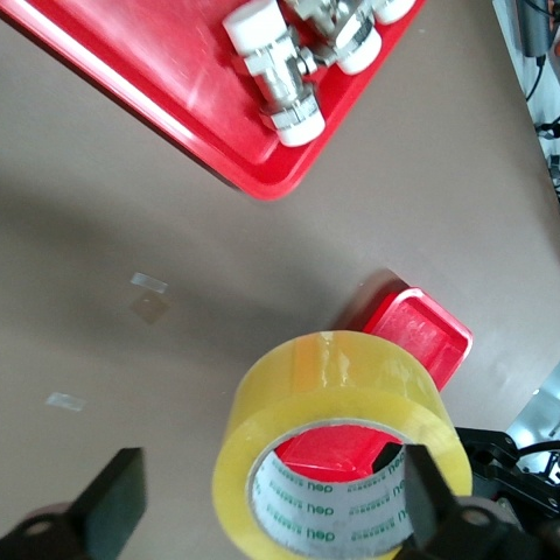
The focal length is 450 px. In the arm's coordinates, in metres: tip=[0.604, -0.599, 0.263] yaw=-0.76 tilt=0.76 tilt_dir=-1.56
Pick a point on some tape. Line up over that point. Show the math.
Tape: pixel (341, 378)
Spot straight below the gripper: (99, 205)
Error right in the image ≈ 0.049 m
Error up in the image ≈ -0.011 m
Image right, in the arm's axes = (cos(yaw), sin(yaw)) = (cos(-0.76), sin(-0.76)) = (0.725, -0.689)
Image up, in the arm's axes = (-sin(yaw), cos(yaw)) = (0.689, 0.725)
Move = error right * image right + error up * image up = 0.049 * (0.725, -0.689) + (-0.011) * (0.689, 0.725) = (0.028, -0.042) m
Goal = tip + move = (0.604, -0.599) + (0.028, -0.042) = (0.632, -0.641) m
Distance to move = sqrt(0.028^2 + (-0.042)^2) = 0.050 m
Lined up before moving (within 0.02 m)? 0.050 >= 0.02, so no
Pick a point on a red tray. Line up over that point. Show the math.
Red tray: pixel (159, 55)
Spot straight below the gripper: (99, 205)
Error right in the image ≈ 0.068 m
Error up in the image ≈ 0.098 m
Image right, in the arm's axes = (cos(yaw), sin(yaw)) = (cos(-0.76), sin(-0.76)) = (0.725, -0.689)
Image up, in the arm's axes = (-sin(yaw), cos(yaw)) = (0.689, 0.725)
Move = error right * image right + error up * image up = 0.068 * (0.725, -0.689) + 0.098 * (0.689, 0.725) = (0.117, 0.024) m
Goal = tip + move = (0.604, -0.599) + (0.117, 0.024) = (0.721, -0.575) m
Distance to move = sqrt(0.117^2 + 0.024^2) = 0.119 m
Lined up before moving (within 0.02 m)? 0.119 >= 0.02, so no
